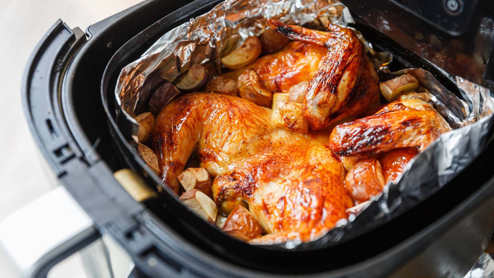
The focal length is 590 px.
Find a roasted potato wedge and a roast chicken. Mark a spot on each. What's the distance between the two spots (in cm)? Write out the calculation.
Roasted potato wedge: pixel (398, 86), depth ≈ 48.0 cm
Roast chicken: pixel (293, 158), depth ≈ 43.5 cm
Offset in the image plane ≈ 10.6 cm
Depth offset = 48.0 - 43.5 = 4.5 cm
Straight-line distance = √(offset in the image plane² + depth offset²) = √(10.6² + 4.5²) = 11.5 cm
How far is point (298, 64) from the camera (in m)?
0.499
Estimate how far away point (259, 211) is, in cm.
41.4
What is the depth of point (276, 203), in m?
0.409
